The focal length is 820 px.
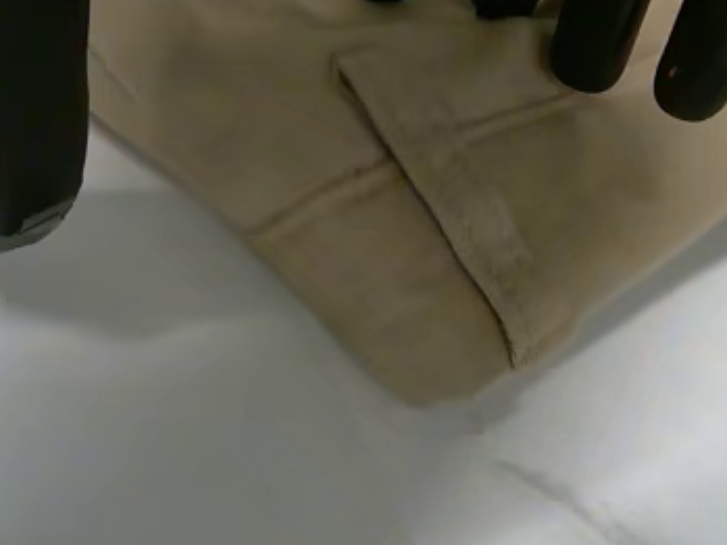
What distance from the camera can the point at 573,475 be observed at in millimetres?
142

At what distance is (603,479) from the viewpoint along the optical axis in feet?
0.47

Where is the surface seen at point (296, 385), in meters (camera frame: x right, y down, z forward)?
(-0.010, 0.017, 0.128)

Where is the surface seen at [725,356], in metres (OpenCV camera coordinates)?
(0.082, 0.019, 0.184)

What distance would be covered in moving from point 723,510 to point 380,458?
71 millimetres

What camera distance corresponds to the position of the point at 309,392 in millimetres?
128

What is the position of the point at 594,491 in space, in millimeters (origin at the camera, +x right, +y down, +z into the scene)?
(40, 37, 142)

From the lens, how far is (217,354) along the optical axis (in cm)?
12.5

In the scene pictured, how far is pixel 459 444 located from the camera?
135 millimetres

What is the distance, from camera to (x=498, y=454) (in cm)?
13.7

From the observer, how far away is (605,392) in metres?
0.16

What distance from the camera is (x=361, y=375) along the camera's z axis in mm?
135

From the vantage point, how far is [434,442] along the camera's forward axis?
13.3 cm
